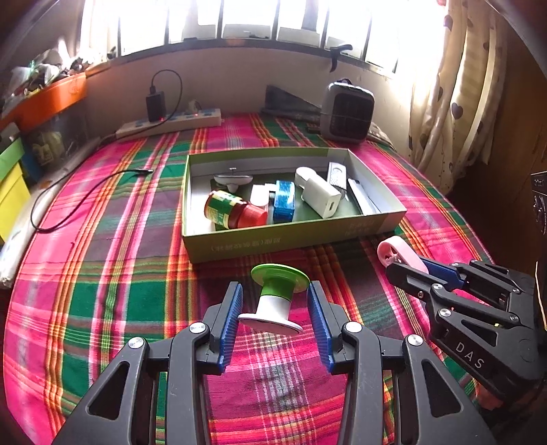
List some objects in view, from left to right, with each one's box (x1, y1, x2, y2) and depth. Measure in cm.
white power strip: [116, 109, 222, 140], 39.8 cm
black plug adapter: [146, 85, 166, 122], 35.4 cm
green cardboard box: [182, 147, 406, 263], 15.8 cm
blue plastic object: [218, 284, 243, 373], 8.0 cm
green and white spool: [238, 264, 310, 335], 10.8 cm
blue plastic object: [273, 180, 295, 223], 21.8 cm
white power adapter: [302, 175, 342, 219], 21.8 cm
blue plastic object: [307, 285, 334, 373], 8.0 cm
blue plastic object: [420, 257, 465, 291], 11.6 cm

